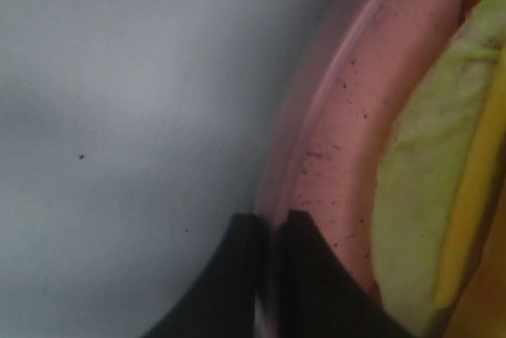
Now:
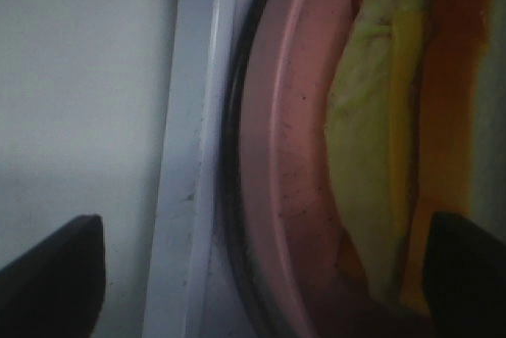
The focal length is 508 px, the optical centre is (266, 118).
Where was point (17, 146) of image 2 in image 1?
[188, 76]
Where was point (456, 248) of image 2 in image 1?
on the gripper
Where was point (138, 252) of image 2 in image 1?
[246, 193]
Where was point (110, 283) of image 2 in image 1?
[218, 211]
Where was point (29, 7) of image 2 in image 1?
out of view
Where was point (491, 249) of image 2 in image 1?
on the gripper
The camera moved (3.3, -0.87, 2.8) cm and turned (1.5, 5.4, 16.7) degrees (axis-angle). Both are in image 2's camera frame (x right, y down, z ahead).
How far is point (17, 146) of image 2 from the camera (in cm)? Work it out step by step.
Match in image 1: (188, 76)
Lens distortion: small
With the camera's turn undone = (188, 76) rotated by (-1.5, -5.4, -16.7) degrees = (132, 120)
Parallax in x = 132 - 17 = 115 px
Pixels from centre = 132 - 266 = -134 px
Depth = (focal length × move right - pixels from centre × move ahead) / parallax = (508 × 3.3 - (-134) × 2.8) / 115 = (1676.4 - (-375.2)) / 115 = 2051.6 / 115 = 17.8 cm
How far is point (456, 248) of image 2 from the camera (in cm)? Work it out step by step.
Match in image 1: it moves with the camera, so can't triangulate
Depth ≈ 10.5 cm
